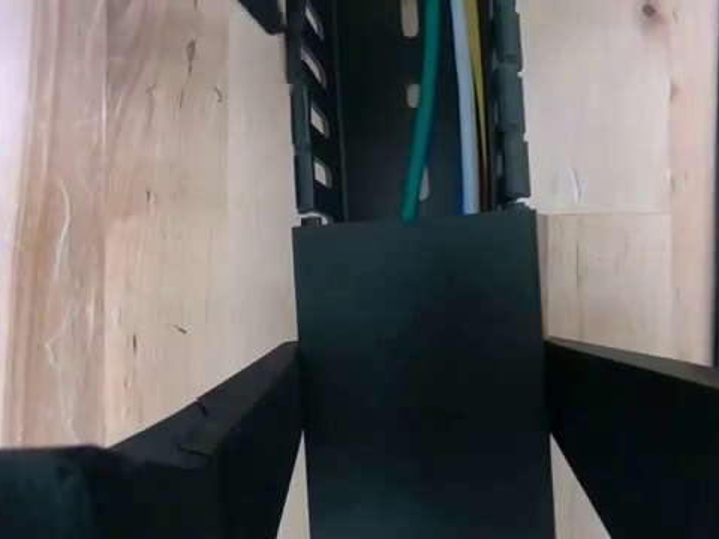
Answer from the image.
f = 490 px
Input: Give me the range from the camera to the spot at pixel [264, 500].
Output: About 7.5 centimetres.
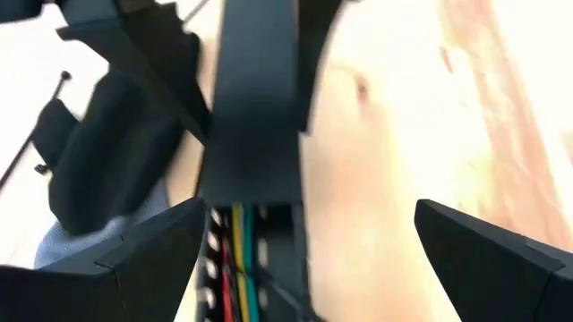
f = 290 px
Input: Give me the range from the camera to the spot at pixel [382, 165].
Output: About 19.0 centimetres.
